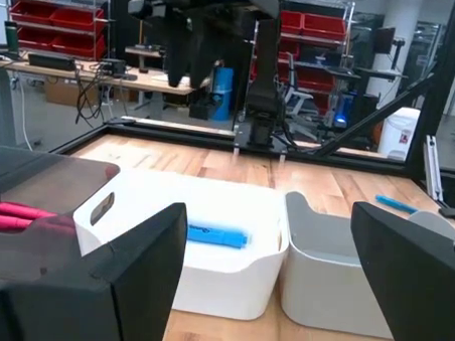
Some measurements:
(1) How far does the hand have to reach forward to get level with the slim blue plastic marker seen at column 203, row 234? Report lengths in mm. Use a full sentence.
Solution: The slim blue plastic marker seen at column 203, row 234 lies ahead of the gripper tips, along the gripper axis, by 251 mm.
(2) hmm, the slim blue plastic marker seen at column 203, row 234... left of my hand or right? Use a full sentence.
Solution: Measured against the claw, the slim blue plastic marker seen at column 203, row 234 lies left.
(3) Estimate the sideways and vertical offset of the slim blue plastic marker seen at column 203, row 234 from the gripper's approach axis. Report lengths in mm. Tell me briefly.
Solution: Shift 60 mm to the left and 165 mm down.
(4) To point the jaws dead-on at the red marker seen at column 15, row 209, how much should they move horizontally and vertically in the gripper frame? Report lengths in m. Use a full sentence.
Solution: It's 0.290 m to the left and 0.133 m down in the gripper's frame.
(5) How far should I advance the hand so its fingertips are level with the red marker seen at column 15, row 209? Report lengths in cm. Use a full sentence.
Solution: The along-axis distance from the fingertips to the red marker seen at column 15, row 209 works out to 25.4 cm.
